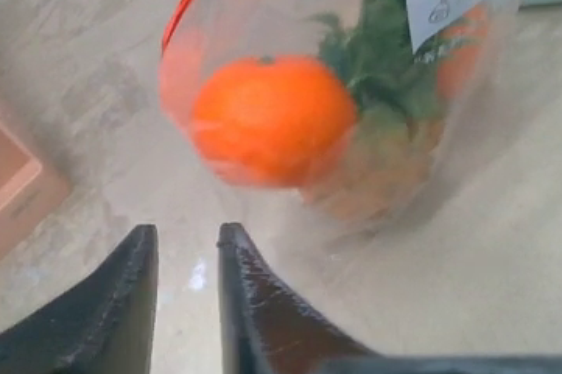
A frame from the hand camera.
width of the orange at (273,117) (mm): 72
